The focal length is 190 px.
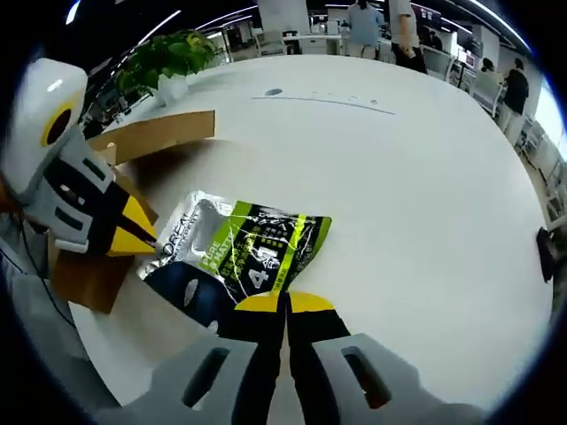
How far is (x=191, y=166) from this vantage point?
9.29 inches

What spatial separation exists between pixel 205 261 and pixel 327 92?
36.4 centimetres

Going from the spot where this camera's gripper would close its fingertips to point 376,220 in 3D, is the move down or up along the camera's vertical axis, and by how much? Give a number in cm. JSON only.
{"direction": "up", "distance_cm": 4.5}

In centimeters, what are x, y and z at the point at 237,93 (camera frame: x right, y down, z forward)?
(-11.5, -28.8, 38.9)

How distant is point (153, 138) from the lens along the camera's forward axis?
0.154m

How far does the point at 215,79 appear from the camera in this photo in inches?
22.58

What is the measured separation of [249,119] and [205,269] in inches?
9.86

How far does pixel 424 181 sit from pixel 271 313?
0.204 metres

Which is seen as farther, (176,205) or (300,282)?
(176,205)

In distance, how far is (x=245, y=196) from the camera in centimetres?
18.8

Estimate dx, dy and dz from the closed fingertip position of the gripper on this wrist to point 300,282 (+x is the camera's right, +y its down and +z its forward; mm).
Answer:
(1, -1, 4)

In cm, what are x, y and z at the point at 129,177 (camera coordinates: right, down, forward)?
(-30.0, -6.2, 26.7)

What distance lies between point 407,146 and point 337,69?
414 mm

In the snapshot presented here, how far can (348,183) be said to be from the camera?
178 mm

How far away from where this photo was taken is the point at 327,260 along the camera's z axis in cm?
13.8

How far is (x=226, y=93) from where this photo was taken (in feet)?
1.347

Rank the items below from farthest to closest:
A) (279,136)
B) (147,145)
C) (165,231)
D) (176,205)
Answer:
(279,136) → (176,205) → (165,231) → (147,145)

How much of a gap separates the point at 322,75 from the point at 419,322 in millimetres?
537

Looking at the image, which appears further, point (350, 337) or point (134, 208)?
point (134, 208)

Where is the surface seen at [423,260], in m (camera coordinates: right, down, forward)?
(0.118, 0.044, 0.121)

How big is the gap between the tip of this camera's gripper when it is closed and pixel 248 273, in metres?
0.041

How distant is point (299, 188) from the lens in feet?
0.601

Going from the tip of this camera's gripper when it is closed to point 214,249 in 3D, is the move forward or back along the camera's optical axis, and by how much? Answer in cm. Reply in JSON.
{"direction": "forward", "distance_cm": 2.6}

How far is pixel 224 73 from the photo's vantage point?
625 millimetres

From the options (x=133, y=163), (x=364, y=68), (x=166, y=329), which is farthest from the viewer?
(x=364, y=68)

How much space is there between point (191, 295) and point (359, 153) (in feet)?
0.745

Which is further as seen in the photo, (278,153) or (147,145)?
(278,153)
